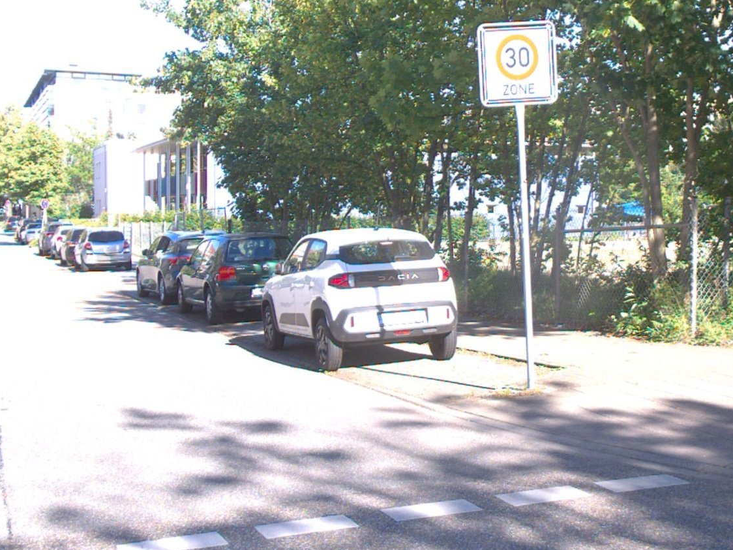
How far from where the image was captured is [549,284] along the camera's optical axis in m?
17.4

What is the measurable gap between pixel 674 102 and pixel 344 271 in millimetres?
5136

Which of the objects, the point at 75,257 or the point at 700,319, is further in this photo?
the point at 75,257

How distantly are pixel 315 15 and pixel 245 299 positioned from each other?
26.5 ft

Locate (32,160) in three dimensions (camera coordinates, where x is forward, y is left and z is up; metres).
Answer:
(67.57, 21.03, 6.93)

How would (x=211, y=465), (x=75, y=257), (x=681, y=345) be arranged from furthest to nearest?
(x=75, y=257) → (x=681, y=345) → (x=211, y=465)

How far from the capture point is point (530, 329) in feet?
46.9

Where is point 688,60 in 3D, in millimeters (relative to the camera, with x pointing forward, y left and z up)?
(11331, -3546, 2250)

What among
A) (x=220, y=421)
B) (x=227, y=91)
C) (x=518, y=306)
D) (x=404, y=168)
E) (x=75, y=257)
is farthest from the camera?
(x=75, y=257)

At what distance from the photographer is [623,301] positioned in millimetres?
13509

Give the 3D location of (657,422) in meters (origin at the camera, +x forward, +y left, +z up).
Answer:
(7.85, -2.19, -1.06)

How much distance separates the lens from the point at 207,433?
8.11 meters

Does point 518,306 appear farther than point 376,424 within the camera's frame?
Yes

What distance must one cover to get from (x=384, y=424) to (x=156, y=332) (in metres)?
9.13

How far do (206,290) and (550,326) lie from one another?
21.6 ft

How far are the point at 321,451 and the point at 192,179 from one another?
217ft

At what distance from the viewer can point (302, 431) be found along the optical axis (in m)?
8.13

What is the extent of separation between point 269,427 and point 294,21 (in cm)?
1600

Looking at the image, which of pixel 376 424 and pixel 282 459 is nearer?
pixel 282 459

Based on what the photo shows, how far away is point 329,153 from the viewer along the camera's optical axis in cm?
2299

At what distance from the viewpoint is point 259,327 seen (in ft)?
55.3

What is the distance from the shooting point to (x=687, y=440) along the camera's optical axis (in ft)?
23.9

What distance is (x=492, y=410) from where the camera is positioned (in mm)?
8589
